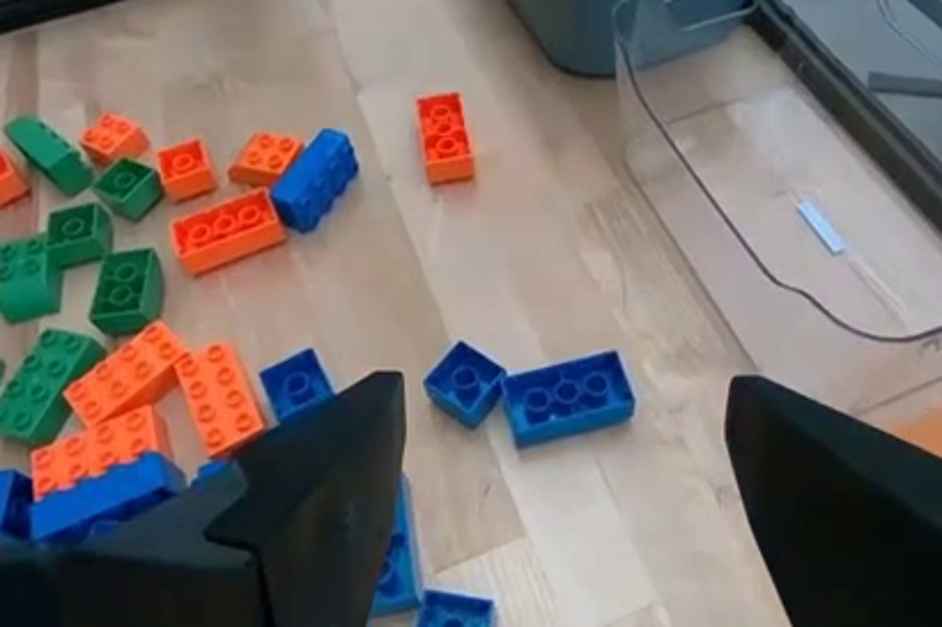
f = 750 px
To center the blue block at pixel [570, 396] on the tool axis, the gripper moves 0.023 m right and 0.144 m down.
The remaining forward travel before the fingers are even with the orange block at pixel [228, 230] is 0.346 m.
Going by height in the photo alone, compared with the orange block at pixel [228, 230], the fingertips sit lower.
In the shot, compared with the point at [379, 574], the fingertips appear higher.
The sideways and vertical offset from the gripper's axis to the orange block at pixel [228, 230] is 0.183 m left and 0.083 m down.
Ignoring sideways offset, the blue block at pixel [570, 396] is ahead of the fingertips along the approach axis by 0.250 m.
